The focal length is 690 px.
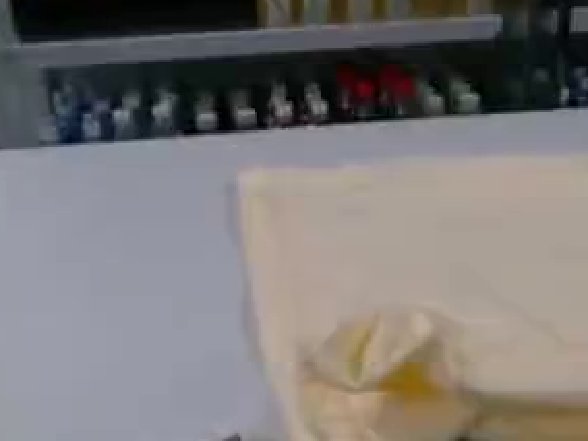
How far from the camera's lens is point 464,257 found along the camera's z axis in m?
0.354

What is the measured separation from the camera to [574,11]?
4.115 ft

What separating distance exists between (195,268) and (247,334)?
0.067m

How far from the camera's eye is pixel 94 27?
1.237m

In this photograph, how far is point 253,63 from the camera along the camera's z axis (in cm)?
147.4

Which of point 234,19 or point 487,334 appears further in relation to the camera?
point 234,19

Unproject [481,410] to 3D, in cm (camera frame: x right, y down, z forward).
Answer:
(6.8, 6.9, 24.2)

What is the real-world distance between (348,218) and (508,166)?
130 mm

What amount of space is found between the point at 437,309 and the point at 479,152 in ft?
0.675

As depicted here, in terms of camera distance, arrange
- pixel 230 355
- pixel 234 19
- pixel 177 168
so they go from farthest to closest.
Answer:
1. pixel 234 19
2. pixel 177 168
3. pixel 230 355

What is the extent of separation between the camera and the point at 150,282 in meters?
0.342

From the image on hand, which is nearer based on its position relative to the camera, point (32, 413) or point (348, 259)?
point (32, 413)

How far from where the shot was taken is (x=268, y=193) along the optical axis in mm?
436

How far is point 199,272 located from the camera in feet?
1.152

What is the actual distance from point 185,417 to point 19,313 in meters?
0.116

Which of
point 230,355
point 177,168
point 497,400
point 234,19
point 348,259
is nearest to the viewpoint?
point 497,400

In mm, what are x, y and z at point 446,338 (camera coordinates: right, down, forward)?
(63, 49, 279)

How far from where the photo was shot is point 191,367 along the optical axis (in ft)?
0.917

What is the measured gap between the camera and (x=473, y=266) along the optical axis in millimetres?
345

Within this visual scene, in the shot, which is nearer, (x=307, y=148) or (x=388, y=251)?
(x=388, y=251)

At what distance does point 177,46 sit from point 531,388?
3.547ft

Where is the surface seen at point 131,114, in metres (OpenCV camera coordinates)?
(-0.300, -0.192, 1.294)

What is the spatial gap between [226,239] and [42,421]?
0.155 m
